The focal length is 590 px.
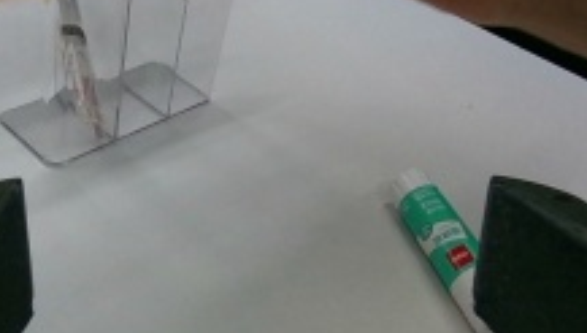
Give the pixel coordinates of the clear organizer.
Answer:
(109, 33)

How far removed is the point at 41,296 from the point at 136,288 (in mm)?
41

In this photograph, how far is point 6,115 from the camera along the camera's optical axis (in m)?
0.30

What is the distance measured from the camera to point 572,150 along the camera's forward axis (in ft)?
1.50

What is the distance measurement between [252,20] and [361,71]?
0.341 ft

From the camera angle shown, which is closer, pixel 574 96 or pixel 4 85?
pixel 4 85

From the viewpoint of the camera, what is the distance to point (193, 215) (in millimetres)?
300

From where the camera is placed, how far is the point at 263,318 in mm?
261

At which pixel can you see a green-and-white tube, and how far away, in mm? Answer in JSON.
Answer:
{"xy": [436, 242], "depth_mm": 306}

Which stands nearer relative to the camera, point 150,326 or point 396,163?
point 150,326

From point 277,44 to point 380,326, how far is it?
10.70 inches

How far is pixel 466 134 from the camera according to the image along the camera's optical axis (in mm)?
438

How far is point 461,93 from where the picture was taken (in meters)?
0.49

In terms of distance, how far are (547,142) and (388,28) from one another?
7.11 inches

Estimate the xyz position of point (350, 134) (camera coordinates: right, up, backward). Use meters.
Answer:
(0.036, 0.022, -0.399)

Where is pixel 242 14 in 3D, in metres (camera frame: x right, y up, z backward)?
(-0.046, 0.131, -0.509)

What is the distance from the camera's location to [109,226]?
27.9 cm

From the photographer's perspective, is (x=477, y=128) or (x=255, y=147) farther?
(x=477, y=128)

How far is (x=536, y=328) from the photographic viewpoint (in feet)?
0.27
